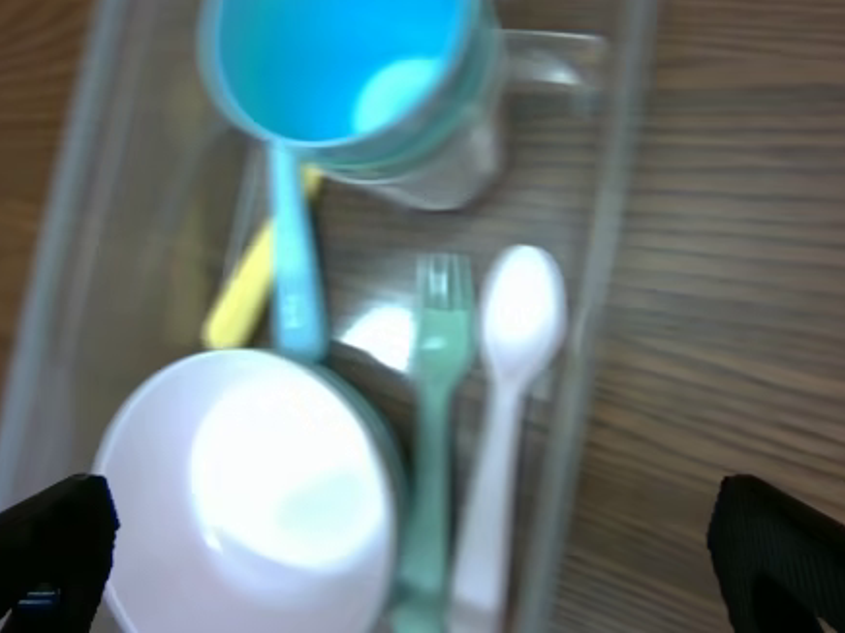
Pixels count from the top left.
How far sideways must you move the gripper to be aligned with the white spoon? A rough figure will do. right: 5cm
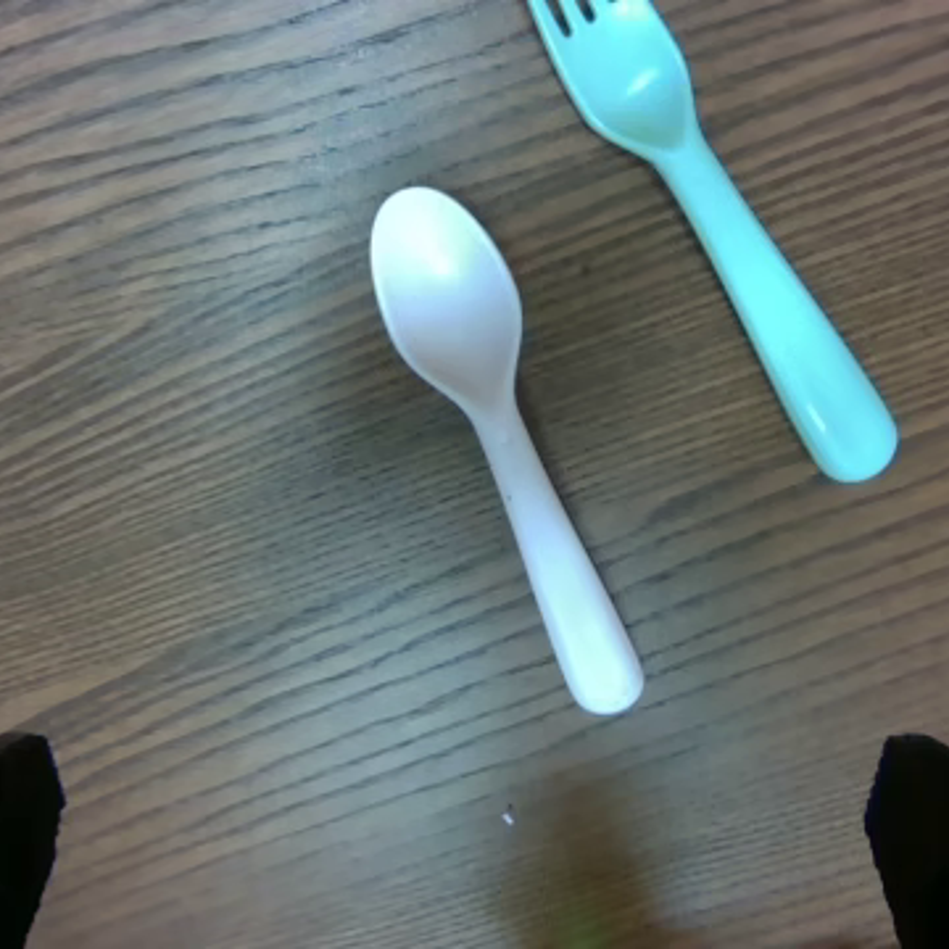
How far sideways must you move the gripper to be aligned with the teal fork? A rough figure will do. right: 4cm
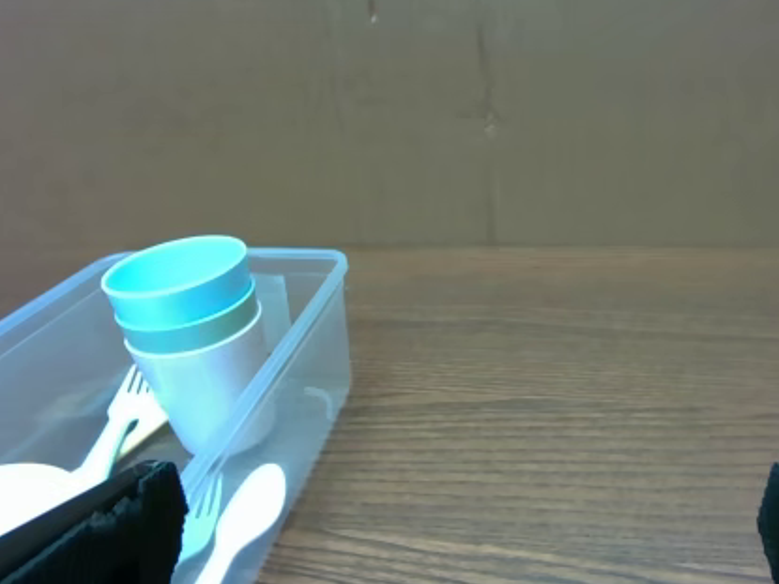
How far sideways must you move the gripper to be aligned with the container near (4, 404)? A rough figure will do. left: 26cm
